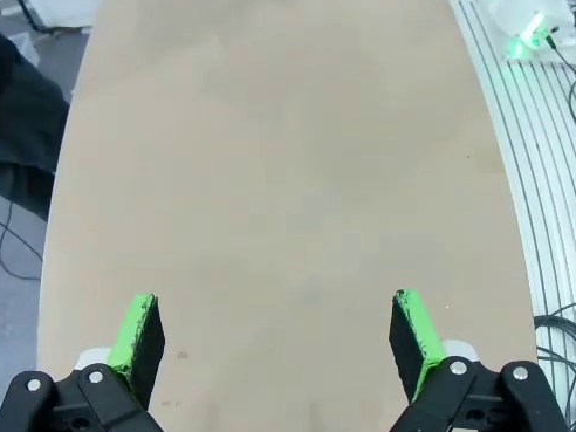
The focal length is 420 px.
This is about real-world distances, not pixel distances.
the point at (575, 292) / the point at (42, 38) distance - 225 centimetres
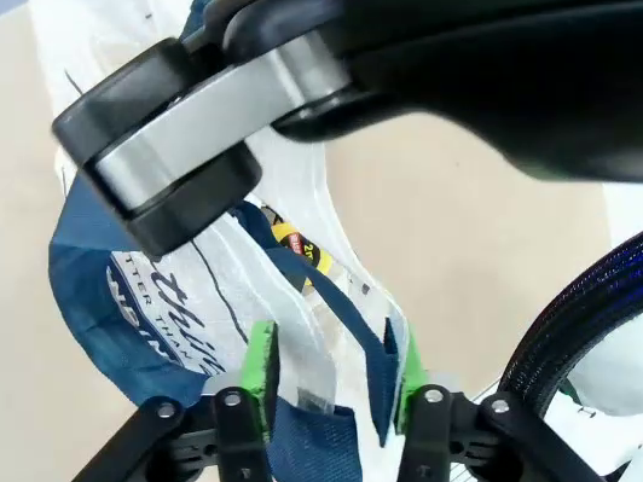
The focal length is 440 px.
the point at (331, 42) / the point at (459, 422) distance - 9 centimetres
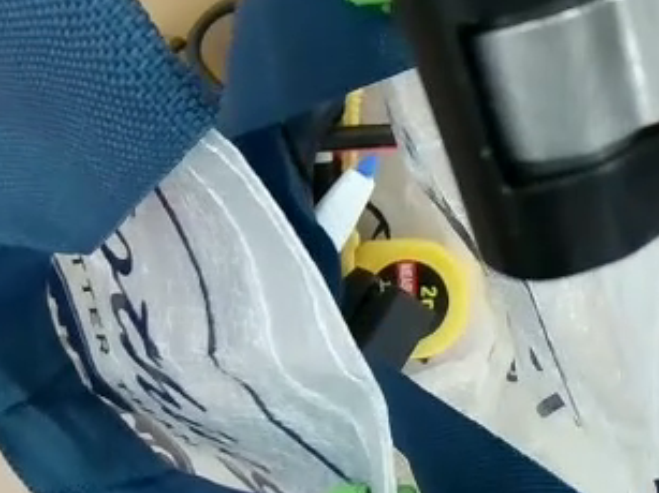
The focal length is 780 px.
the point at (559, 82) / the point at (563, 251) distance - 1 centimetre
